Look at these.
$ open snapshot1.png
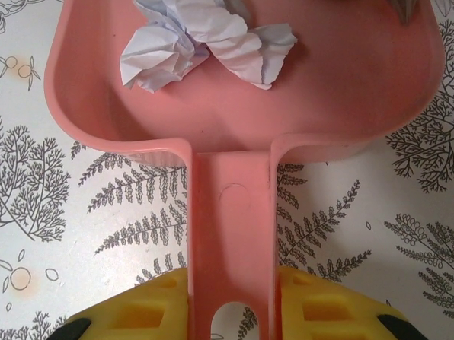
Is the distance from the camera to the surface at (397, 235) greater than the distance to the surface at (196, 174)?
yes
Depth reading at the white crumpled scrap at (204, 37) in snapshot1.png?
0.108 meters
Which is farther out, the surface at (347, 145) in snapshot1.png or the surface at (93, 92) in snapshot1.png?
the surface at (93, 92) in snapshot1.png
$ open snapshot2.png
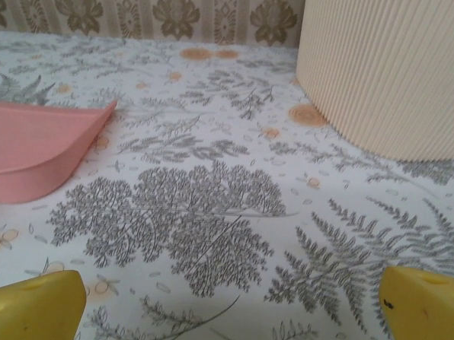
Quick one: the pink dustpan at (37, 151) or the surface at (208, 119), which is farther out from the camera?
the surface at (208, 119)
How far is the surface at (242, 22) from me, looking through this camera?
0.435 meters
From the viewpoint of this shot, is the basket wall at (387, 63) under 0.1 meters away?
no
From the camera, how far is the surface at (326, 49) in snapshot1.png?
0.127 meters
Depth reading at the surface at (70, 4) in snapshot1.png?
0.120 meters
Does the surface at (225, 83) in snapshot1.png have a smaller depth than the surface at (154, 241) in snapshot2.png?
yes
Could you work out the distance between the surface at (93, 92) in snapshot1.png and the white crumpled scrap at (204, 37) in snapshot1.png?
0.053 meters
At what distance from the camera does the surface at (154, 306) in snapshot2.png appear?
0.155 meters
